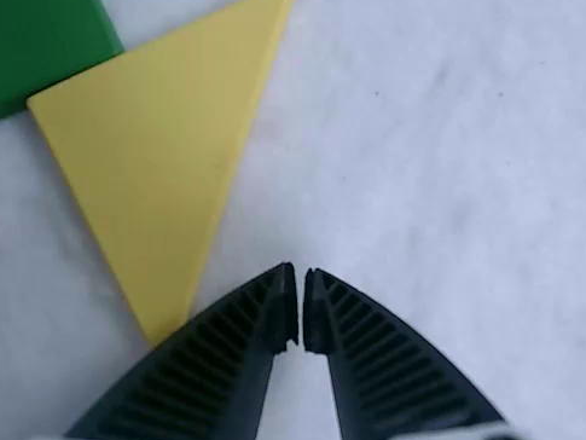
Tell me if the yellow triangle seen at (164, 179) is nearer to the camera than 8cm. nope
Need depth of pixel (175, 0) from the camera. (in cm) Leave out the unit. 14.4
i need the depth for pixel (401, 285)
(in cm) Leave out the unit. 13.8
What's the distance from my viewpoint to pixel (504, 336) (cm)? Leave out the unit. 13.7
camera to pixel (15, 375) distance pls
(in cm) Leave out the unit. 13.8
Estimate how far from the lens pixel (62, 266) is. (in cm) Leave out the unit. 13.9
how far is it the yellow triangle seen at (164, 179) to pixel (62, 266)
(in cm) Leave out the unit. 3.3
the depth at pixel (81, 277) (cm)? Leave out the unit. 13.9
